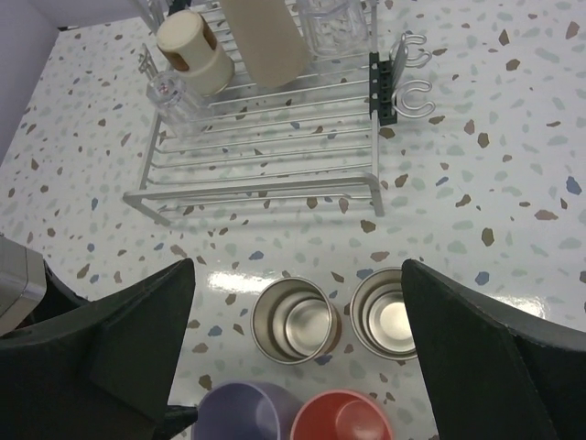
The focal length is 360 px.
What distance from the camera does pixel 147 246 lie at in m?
0.50

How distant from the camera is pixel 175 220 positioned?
0.50 meters

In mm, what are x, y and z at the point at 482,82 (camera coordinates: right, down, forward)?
(228, -179, 446)

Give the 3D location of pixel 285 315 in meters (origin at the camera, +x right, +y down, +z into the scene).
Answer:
(-0.017, 0.100, 0.400)

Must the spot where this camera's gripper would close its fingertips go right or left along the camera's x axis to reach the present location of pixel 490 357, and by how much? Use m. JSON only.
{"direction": "right", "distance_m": 0.043}

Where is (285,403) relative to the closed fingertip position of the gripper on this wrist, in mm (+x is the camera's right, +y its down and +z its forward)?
(-11, 132, 153)

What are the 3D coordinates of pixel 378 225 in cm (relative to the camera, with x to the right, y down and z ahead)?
(9.1, 0.0, 42.0)

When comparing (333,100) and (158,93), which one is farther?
(333,100)

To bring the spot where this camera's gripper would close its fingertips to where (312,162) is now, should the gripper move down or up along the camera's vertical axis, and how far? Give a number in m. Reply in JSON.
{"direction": "up", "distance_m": 0.100}

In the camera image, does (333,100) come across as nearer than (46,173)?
Yes

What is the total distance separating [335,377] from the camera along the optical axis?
1.234 feet

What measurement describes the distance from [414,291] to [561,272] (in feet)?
1.02

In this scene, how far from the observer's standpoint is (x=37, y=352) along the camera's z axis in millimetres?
63

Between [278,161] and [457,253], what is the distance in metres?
0.25

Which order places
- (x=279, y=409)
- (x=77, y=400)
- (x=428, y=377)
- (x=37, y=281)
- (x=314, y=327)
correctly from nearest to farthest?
(x=77, y=400) → (x=428, y=377) → (x=37, y=281) → (x=279, y=409) → (x=314, y=327)

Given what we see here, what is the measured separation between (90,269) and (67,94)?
37.8 centimetres

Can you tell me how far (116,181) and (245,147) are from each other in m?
0.22

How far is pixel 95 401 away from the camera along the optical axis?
0.263 ft

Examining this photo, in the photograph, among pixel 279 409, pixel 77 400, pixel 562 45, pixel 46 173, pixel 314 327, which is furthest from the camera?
pixel 46 173

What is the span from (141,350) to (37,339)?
3.6cm

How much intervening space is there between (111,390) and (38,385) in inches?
1.01

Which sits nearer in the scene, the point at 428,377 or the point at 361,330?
the point at 428,377

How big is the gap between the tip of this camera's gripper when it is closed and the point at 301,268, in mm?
281

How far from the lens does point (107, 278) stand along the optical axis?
503 millimetres

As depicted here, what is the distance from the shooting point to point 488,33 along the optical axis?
468mm

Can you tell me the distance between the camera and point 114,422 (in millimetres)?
88

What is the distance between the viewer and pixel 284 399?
0.31 meters
